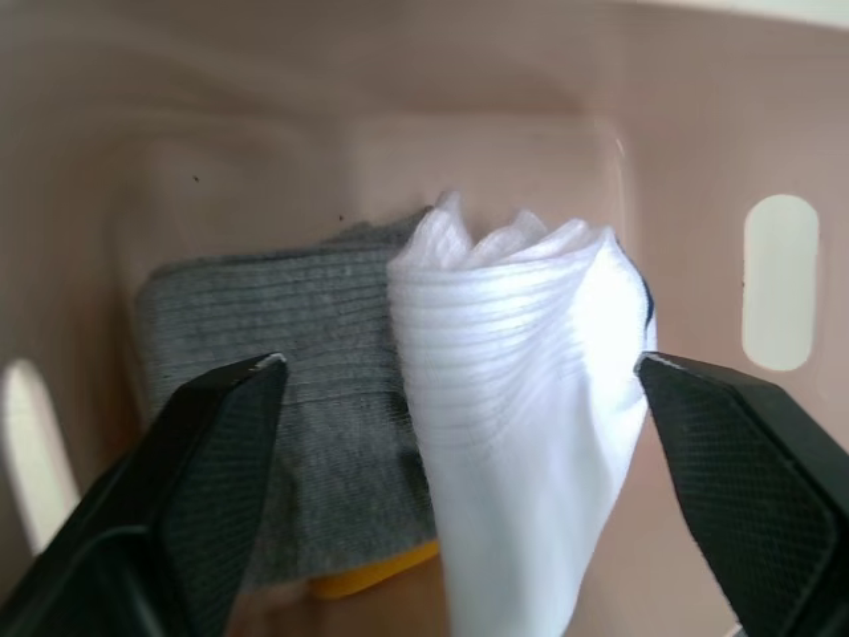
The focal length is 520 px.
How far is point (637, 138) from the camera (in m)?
0.20
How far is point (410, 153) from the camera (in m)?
0.17
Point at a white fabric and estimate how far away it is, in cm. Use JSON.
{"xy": [523, 335], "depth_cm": 11.4}
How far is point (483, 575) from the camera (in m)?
0.11
